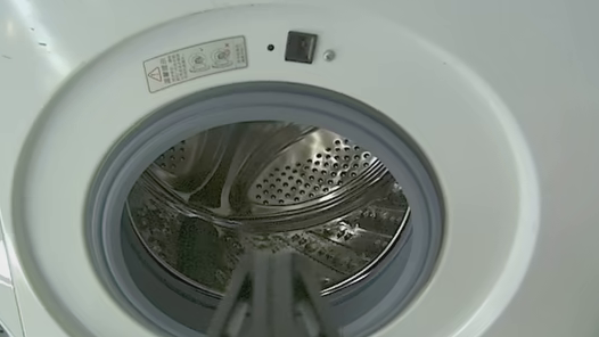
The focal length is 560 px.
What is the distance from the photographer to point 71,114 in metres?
0.45

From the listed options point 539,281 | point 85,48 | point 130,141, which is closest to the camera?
point 85,48

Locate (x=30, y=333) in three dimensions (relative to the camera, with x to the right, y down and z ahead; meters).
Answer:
(-0.287, 0.173, 0.562)

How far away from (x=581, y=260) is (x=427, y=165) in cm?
18.5

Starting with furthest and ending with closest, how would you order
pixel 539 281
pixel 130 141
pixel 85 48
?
1. pixel 539 281
2. pixel 130 141
3. pixel 85 48

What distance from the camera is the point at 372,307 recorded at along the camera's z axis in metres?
0.60

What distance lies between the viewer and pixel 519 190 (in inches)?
19.99

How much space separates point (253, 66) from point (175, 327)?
31.3 cm

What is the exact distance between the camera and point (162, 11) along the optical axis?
39.3cm

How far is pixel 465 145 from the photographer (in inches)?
19.12

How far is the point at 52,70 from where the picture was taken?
41.1cm

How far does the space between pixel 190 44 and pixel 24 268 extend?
27.4 cm

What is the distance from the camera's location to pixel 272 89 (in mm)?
454

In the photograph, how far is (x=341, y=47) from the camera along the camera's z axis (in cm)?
43.3

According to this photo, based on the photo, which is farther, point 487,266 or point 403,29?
point 487,266

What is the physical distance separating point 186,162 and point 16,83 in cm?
47.5

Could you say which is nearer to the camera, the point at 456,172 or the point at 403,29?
the point at 403,29

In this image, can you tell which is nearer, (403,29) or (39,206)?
(403,29)

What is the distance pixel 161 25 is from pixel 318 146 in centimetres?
48.8

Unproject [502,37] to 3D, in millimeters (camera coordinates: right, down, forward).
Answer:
(142, -92, 419)

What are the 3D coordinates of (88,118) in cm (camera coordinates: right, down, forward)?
(-17.2, -4.0, 45.1)

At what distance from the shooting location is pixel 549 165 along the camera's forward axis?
1.575 feet

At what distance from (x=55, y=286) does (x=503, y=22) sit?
1.536 ft
